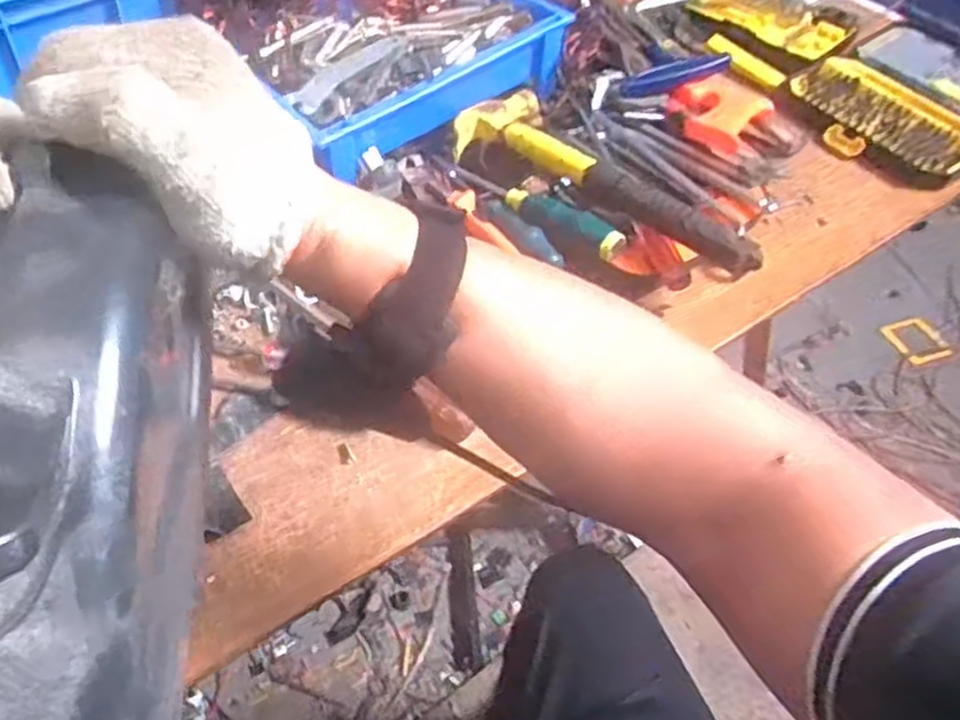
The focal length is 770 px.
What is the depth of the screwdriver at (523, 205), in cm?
66.1
